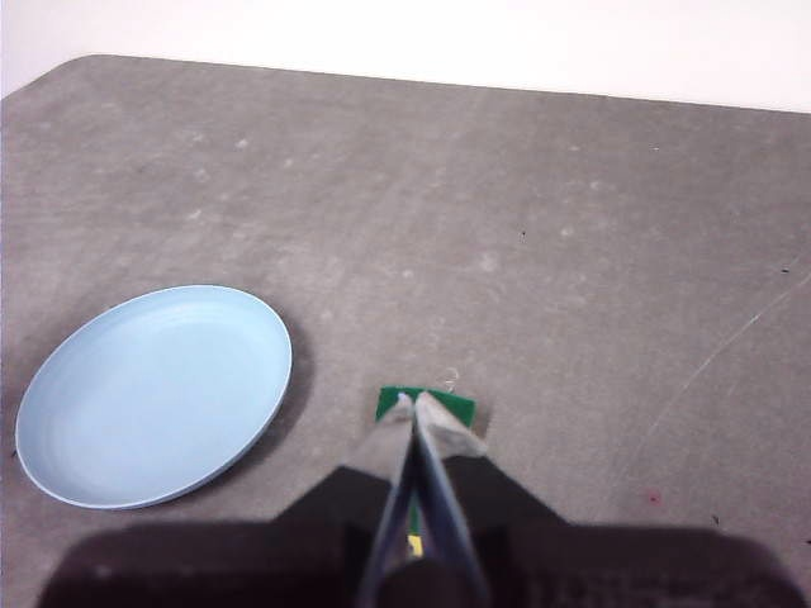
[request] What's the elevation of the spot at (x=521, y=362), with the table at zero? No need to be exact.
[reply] Approx. 0 inches.
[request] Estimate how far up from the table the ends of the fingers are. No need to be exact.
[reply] Approx. 10 inches.
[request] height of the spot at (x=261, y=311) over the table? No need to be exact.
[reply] Approx. 1 inch.
